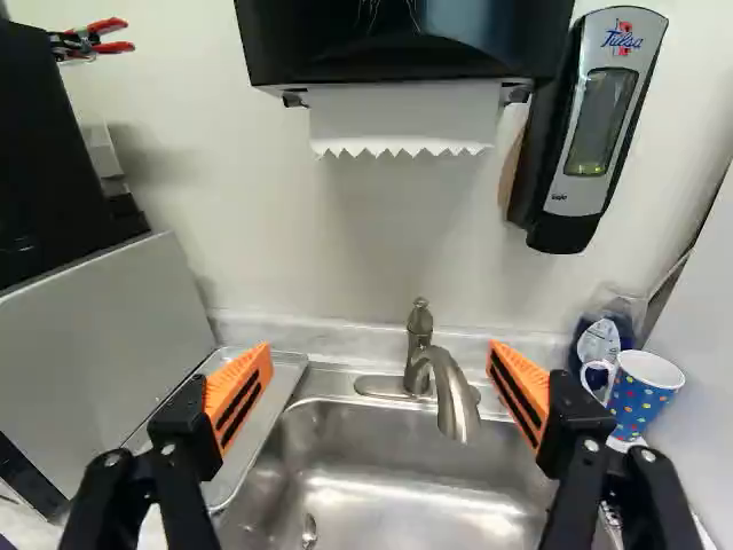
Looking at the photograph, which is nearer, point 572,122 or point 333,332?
point 572,122

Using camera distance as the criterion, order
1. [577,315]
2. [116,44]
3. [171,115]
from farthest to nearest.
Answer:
1. [577,315]
2. [171,115]
3. [116,44]

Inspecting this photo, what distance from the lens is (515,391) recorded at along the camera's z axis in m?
0.143

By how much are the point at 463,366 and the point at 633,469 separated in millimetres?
555

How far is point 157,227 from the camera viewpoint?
1.973ft

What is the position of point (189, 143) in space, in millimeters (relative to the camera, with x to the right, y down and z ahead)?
(-351, -268, 508)

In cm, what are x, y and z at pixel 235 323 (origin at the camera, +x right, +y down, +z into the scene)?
(-34.7, 9.0, 67.0)

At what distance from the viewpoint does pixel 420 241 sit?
54.0cm

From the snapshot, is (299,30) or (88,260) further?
(88,260)

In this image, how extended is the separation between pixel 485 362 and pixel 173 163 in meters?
0.769

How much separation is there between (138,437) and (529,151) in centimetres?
80.2

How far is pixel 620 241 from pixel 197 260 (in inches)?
33.90

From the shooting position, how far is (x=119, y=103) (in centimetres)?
48.7

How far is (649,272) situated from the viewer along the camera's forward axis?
1.581 ft

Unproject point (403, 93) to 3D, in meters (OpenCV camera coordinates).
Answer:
(0.026, -0.191, 0.269)

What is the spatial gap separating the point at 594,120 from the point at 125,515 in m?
0.526

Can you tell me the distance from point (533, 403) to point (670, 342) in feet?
1.749

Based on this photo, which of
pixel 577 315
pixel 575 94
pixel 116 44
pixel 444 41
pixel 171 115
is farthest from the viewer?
pixel 577 315

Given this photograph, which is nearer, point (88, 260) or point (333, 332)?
point (88, 260)

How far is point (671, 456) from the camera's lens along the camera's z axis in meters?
0.420

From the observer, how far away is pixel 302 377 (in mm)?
613

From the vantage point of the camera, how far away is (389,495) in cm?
57.8

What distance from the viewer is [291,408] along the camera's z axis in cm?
54.8
